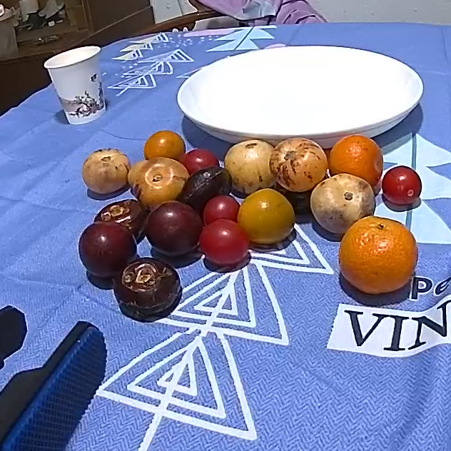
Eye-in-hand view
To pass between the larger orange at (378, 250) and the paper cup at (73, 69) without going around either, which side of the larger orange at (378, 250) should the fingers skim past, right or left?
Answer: left
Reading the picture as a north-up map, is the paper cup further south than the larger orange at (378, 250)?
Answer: no
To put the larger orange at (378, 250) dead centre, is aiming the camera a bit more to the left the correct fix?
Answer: no
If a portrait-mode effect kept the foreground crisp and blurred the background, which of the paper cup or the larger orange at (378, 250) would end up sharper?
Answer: the larger orange
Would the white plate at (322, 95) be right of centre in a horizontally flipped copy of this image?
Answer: no
